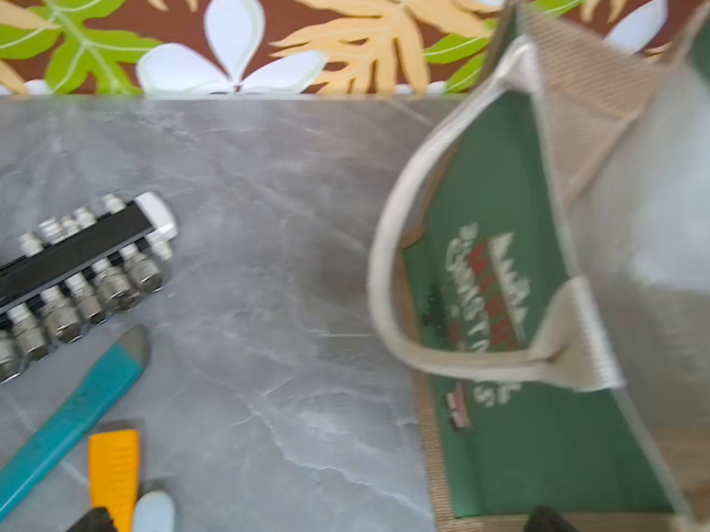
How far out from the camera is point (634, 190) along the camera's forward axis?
32.5 cm

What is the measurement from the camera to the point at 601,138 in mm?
267

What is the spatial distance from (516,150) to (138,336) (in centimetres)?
30.2

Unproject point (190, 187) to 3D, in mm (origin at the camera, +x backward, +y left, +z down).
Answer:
(-429, 175, -77)

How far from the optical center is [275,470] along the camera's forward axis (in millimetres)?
306

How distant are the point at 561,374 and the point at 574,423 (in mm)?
30

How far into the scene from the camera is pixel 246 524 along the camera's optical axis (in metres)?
0.284

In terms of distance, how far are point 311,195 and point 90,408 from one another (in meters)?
0.279

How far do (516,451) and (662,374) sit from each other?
0.504 ft

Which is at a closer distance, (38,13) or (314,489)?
(314,489)

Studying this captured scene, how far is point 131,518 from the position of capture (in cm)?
26.2

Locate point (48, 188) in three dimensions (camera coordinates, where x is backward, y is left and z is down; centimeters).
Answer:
(-39.9, 31.1, -7.3)

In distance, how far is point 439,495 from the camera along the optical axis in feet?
1.038

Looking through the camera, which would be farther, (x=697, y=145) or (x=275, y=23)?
(x=275, y=23)

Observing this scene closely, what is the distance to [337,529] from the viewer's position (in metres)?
0.294

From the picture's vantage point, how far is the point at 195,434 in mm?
308

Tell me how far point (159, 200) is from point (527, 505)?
381 millimetres

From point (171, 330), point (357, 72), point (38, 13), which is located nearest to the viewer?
point (171, 330)

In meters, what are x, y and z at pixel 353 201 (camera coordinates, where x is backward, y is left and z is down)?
(-0.456, 0.004, -0.064)

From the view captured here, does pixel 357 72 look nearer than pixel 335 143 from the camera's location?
No

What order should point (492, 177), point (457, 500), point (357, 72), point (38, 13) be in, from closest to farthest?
point (492, 177), point (457, 500), point (38, 13), point (357, 72)

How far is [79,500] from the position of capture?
0.891 feet

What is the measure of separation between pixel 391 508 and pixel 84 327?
11.24 inches
